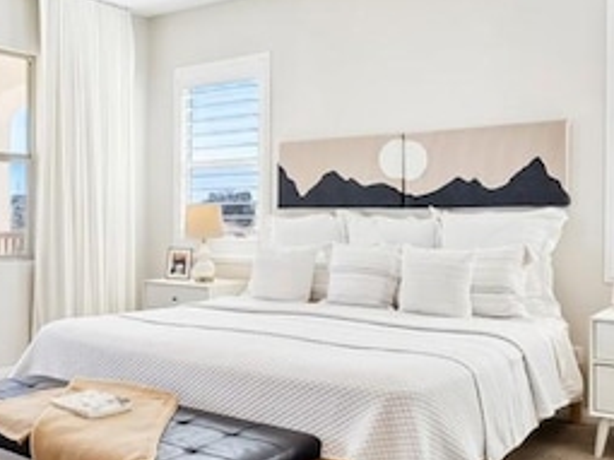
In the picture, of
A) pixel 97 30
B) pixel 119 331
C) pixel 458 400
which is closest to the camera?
pixel 458 400

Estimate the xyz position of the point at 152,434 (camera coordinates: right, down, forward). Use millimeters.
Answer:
(-480, 633, 2206)

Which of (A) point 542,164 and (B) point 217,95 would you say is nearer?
(A) point 542,164

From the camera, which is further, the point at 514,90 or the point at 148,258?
the point at 148,258

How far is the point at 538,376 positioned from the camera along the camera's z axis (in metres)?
3.28

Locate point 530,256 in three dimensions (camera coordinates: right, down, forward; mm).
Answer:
(1112, 142, 3986)

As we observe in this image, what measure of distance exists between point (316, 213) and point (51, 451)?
3.11 meters

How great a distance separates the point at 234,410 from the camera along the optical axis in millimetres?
2584

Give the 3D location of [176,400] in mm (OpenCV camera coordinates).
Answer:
(-486, 631, 2652)

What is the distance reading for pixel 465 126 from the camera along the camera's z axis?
14.9 ft

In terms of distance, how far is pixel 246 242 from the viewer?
5.40m

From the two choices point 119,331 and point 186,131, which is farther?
point 186,131

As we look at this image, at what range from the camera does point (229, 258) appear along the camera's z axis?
5411mm

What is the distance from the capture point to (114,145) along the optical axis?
5511 mm

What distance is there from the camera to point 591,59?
13.8 feet

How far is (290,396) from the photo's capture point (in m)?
2.49

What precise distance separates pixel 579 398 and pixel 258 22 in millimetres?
3233

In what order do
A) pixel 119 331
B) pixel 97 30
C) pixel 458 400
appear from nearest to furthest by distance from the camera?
pixel 458 400 < pixel 119 331 < pixel 97 30

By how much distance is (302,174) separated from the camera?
16.7ft

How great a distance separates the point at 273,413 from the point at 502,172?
2426 millimetres

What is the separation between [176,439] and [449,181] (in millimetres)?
2780

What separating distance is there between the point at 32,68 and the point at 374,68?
238cm

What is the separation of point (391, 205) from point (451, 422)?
243 centimetres
